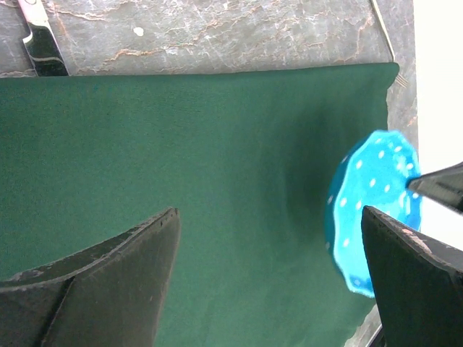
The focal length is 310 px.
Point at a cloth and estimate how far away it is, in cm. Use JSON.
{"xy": [142, 144], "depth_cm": 23.7}
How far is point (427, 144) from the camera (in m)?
0.76
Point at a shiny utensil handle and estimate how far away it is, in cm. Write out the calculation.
Location: (40, 40)
Edge pixels: (24, 44), (52, 34)
Size in pixels = √((52 - 24)² + (44 - 34)²) = 30 px
True size ≈ 1.8 cm
Depth = focal length × true size / size in pixels = 310 × 1.8 / 30 = 18.6 cm
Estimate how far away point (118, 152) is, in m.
0.23
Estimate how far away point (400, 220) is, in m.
0.42
